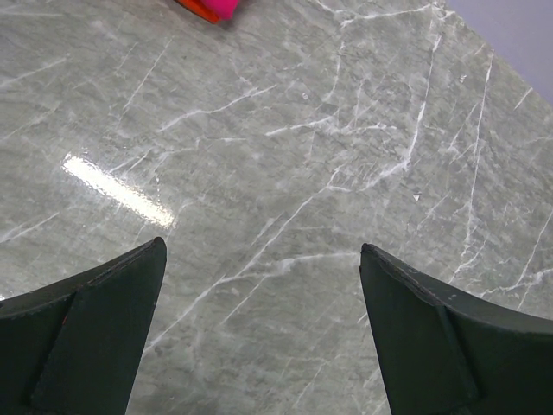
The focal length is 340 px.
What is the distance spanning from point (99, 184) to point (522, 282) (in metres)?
0.52

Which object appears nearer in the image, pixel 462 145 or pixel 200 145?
pixel 200 145

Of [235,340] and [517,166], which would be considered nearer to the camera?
[235,340]

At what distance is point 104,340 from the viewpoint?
0.324 feet

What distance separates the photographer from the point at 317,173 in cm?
35.6

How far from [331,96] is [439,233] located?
0.21 m

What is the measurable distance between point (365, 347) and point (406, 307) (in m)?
0.28

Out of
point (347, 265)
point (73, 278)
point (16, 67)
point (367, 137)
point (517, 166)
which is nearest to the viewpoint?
point (73, 278)

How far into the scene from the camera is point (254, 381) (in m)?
0.30

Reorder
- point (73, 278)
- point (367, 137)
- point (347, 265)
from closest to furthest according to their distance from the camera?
1. point (73, 278)
2. point (347, 265)
3. point (367, 137)

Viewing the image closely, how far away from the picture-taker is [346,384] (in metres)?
0.33

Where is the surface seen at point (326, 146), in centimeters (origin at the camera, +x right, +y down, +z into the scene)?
(5.5, -6.8, 36.4)

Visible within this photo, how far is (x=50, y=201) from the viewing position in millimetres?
263

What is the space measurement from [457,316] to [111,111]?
0.30 meters

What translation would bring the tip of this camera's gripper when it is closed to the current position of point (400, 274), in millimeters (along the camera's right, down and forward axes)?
(45, 3, -44)

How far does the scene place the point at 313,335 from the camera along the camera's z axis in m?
0.33

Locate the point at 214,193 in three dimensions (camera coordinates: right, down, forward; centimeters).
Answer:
(-5.6, -1.5, 31.2)

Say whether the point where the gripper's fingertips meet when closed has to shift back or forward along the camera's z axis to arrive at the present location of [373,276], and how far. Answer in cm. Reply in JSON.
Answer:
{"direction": "back", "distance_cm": 2.0}

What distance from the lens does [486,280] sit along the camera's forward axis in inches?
16.74

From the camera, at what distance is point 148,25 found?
12.26 inches

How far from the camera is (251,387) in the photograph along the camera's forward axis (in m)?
0.30

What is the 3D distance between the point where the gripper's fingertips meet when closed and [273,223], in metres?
0.18

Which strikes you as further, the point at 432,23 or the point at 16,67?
the point at 432,23

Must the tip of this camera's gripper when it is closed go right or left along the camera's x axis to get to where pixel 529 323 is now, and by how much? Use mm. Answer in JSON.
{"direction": "right", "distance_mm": 55}

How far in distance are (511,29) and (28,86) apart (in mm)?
590

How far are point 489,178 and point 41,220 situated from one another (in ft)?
1.68

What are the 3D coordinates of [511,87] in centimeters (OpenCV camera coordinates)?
(35.5, -18.3, 50.2)
